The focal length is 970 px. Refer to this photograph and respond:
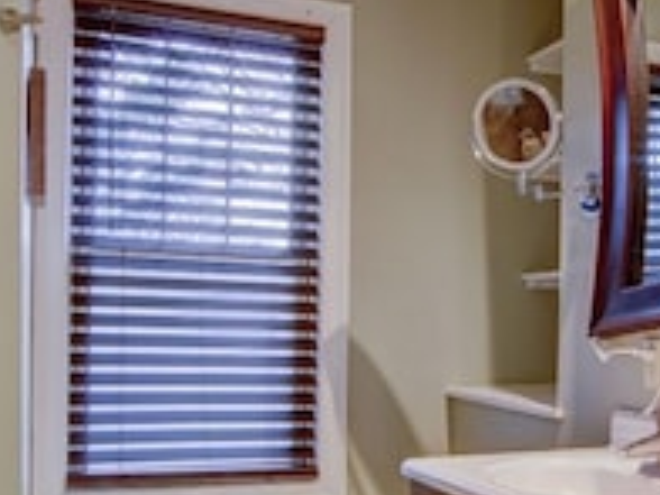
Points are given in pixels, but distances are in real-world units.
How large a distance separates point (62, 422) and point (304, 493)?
0.78 metres

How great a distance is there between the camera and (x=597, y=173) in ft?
7.95

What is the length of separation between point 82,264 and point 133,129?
441 millimetres

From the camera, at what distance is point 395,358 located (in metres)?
3.32

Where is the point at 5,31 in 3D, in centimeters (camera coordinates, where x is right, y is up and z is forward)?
(-61, 41, 209)

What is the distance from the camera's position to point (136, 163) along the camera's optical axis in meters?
3.18

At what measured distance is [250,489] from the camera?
3.19 m

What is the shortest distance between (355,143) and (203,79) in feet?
1.69

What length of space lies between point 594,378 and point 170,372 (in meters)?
1.39

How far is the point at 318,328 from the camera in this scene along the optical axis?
3.26 meters

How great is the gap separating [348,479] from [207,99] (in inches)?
51.9

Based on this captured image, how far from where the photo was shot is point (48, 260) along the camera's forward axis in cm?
306

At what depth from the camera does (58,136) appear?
10.1 ft

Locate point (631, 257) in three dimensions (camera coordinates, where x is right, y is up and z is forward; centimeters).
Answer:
(73, -2, 225)

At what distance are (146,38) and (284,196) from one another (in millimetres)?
632

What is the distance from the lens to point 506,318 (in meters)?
3.42

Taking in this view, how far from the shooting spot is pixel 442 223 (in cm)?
338

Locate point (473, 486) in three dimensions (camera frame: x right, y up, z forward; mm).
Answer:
(274, -452, 1785)
